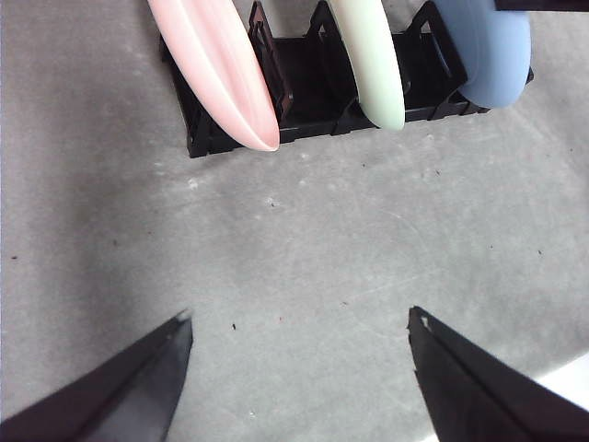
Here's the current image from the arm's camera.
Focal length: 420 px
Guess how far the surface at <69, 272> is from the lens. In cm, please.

33.6 centimetres

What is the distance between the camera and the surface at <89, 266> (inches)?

13.5 inches

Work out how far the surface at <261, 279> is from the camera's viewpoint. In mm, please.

388 millimetres

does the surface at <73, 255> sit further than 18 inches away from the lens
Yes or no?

no

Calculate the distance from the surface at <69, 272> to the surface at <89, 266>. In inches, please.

0.6 inches

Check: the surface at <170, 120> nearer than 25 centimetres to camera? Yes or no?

no

